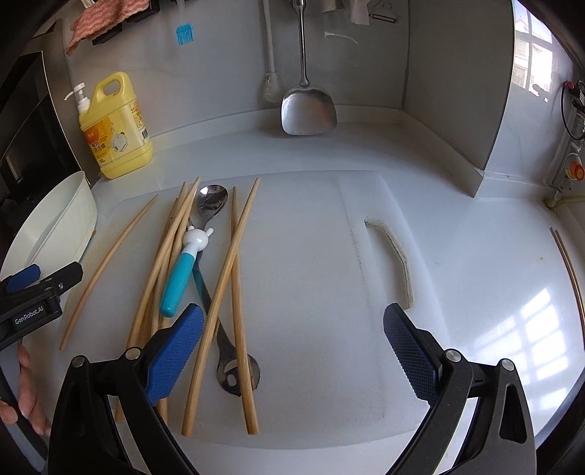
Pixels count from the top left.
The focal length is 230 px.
shallower of point (351,176) and point (377,136): Point (351,176)
point (351,176) ↔ point (187,230) distance: 194 mm
distance from camera to point (298,87): 309 mm
